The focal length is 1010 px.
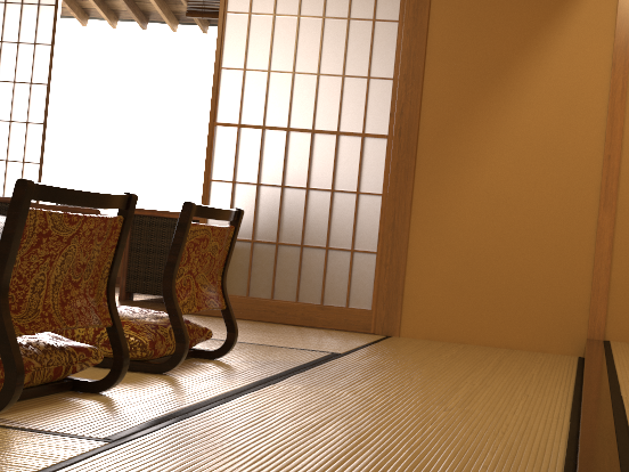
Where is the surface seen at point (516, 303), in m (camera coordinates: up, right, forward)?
(-0.33, 0.99, 4.89)

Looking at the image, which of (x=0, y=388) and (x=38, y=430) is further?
(x=0, y=388)

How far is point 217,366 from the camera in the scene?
3.49m

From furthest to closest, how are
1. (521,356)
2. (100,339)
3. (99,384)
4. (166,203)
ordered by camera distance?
(166,203), (521,356), (100,339), (99,384)

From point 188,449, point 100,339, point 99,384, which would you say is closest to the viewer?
point 188,449

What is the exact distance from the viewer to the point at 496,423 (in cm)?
279

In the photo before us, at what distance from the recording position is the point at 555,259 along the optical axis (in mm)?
4846

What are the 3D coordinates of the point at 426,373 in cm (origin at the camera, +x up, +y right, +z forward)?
(-51, 42, 374)

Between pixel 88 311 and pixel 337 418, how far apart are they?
0.70 meters

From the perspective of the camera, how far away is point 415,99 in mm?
5038

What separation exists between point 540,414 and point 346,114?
710cm

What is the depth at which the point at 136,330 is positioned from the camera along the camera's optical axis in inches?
128

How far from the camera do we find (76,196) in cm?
249

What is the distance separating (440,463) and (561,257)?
279cm

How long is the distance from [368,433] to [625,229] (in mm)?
2684

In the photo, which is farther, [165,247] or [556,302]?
[165,247]

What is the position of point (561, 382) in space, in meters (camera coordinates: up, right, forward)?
(-0.56, 0.94, 3.78)

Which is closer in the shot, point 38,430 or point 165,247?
point 38,430

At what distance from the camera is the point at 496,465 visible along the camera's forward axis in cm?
225

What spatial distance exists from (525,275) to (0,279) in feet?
10.1

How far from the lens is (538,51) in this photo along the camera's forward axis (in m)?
4.89

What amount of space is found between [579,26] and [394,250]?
1.43 meters

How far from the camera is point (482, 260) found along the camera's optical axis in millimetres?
4941
